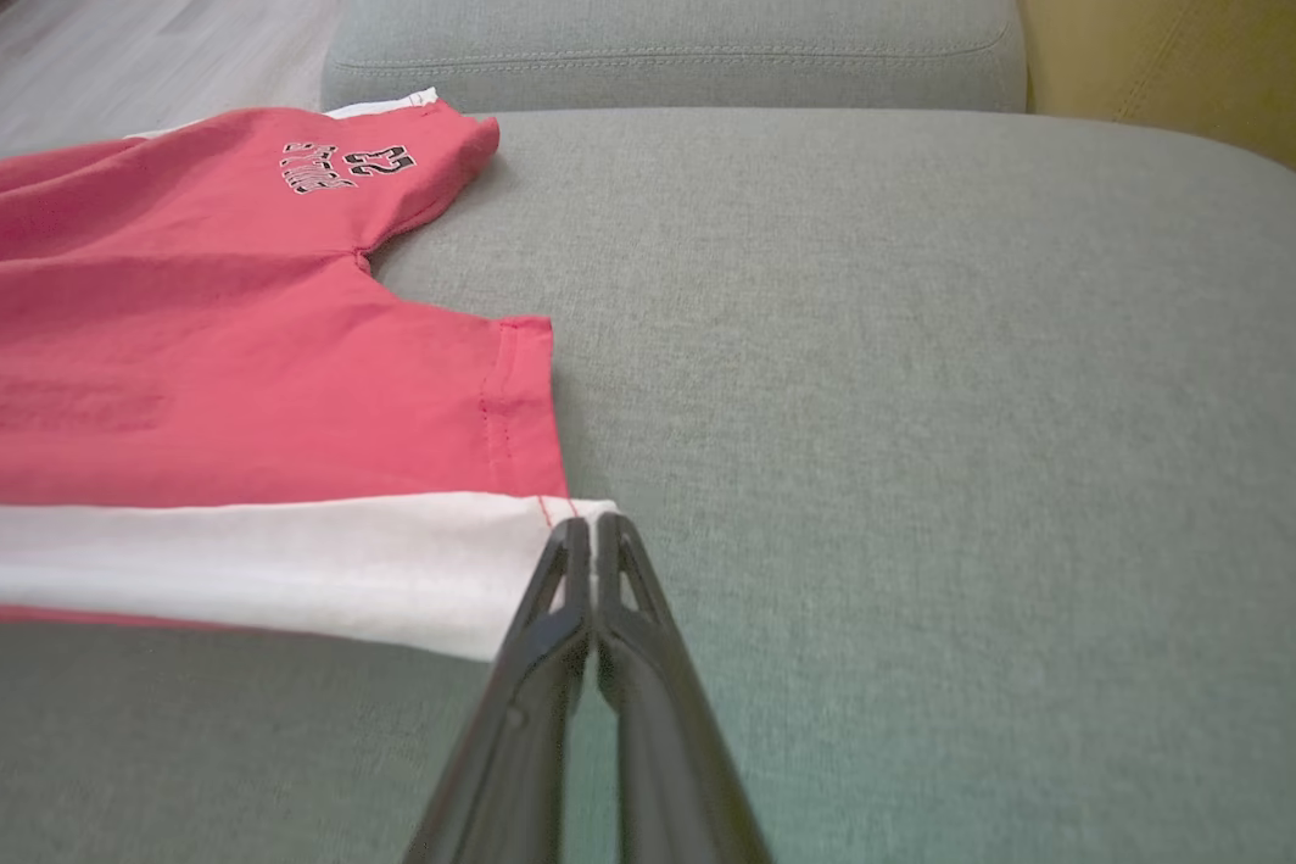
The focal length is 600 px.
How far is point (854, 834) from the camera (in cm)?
14.5
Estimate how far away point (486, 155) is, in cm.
28.8
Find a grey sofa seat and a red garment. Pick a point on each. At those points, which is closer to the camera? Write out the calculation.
Grey sofa seat: pixel (512, 53), depth ≈ 44.4 cm
Red garment: pixel (111, 333), depth ≈ 21.5 cm
Comparison: 21.5 < 44.4
Answer: red garment
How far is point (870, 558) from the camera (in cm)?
17.5
